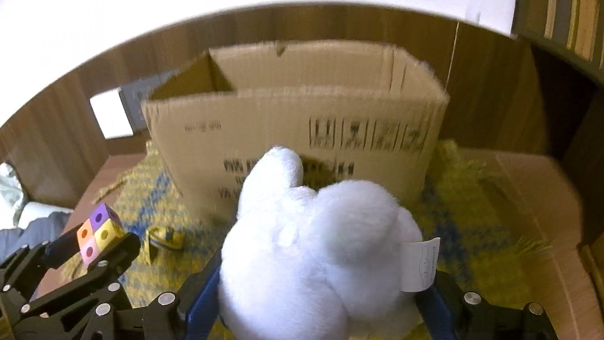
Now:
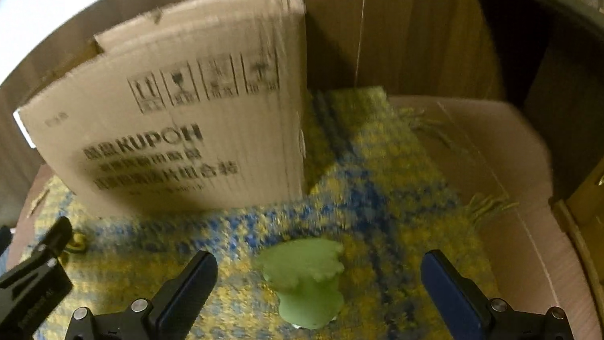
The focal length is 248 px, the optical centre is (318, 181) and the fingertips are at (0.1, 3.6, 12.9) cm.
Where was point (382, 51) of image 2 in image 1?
[459, 109]
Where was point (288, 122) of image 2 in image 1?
[417, 173]
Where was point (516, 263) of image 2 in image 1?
[548, 293]
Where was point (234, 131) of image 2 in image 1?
[379, 174]
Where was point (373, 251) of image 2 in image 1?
[451, 273]
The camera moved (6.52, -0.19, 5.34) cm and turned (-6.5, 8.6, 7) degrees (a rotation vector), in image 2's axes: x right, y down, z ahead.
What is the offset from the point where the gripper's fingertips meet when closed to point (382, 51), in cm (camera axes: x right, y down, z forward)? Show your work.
Same point in image 1: (459, 109)
Lens distortion: too large to triangulate
Estimated depth ≈ 28.2 cm
Right of the camera ≈ 8.4 cm
Down from the camera ≈ -16.8 cm
Offset = (right, down, depth) − fingertips = (8.4, -16.8, 28.2) − (0.1, 3.6, 12.9) = (8.3, -20.4, 15.3) cm
Would the fingertips close on that exact spot? no
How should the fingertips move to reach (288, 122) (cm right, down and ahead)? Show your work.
Same point in image 1: (417, 173)
Lens distortion: too large to triangulate
Estimated depth ≈ 13.8 cm
Right of the camera = (x − centre x) × depth / focal length = (288 − 318) × 13.8 / 248 = -1.7 cm
Down from the camera = (y − centre y) × depth / focal length = (122 − 181) × 13.8 / 248 = -3.3 cm
Offset = (right, down, depth) − fingertips = (-1.7, -3.3, 13.8) − (0.1, 3.6, 12.9) = (-1.8, -6.9, 0.9) cm
Would the fingertips close on that exact spot? no
